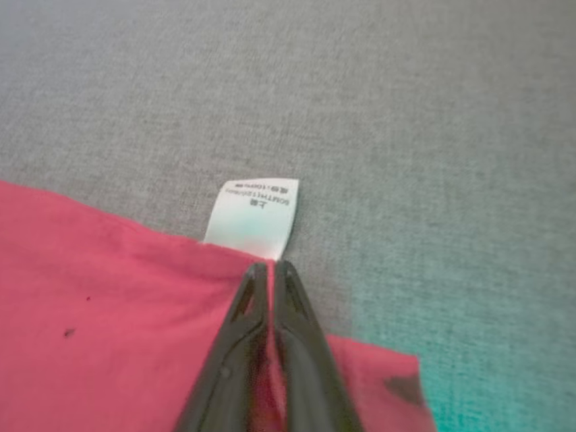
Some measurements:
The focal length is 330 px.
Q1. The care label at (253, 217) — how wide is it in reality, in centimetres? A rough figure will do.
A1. About 3 centimetres.

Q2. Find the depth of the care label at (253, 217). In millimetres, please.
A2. 111 millimetres.

